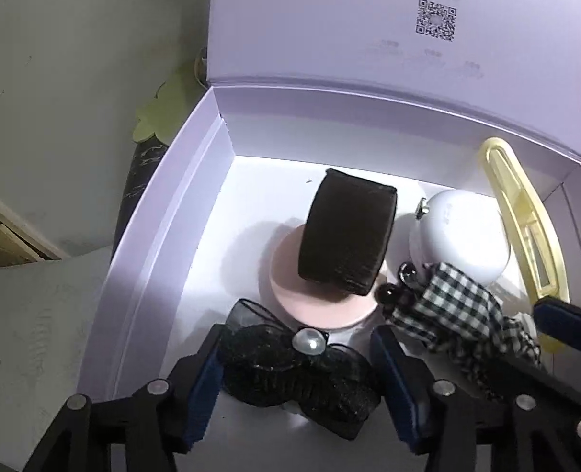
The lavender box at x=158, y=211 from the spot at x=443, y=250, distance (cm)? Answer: 11.9 centimetres
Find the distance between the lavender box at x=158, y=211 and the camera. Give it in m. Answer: 0.114 metres
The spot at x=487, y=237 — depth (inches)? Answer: 4.2 inches
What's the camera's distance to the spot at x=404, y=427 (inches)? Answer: 2.5 inches
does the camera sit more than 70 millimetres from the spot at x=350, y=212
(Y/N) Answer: Y
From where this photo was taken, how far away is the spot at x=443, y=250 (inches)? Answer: 4.3 inches
